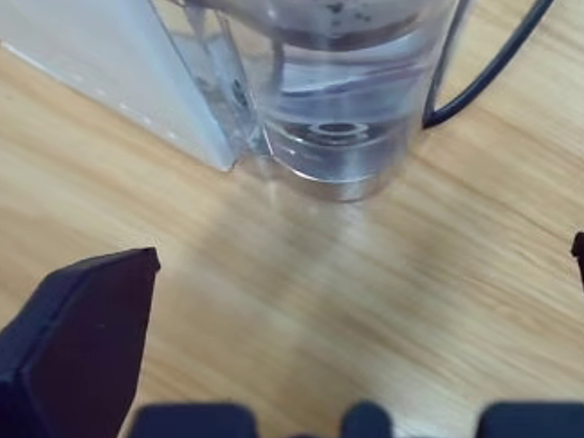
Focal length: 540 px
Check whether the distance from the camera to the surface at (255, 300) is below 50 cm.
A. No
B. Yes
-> B.
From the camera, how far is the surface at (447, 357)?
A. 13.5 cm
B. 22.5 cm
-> B.
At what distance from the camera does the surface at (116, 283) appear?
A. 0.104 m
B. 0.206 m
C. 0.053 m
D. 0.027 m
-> A.
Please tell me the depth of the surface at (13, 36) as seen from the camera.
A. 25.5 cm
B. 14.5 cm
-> A.
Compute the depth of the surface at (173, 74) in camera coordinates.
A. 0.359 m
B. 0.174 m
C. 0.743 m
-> B.
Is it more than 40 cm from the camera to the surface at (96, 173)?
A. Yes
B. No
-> B.
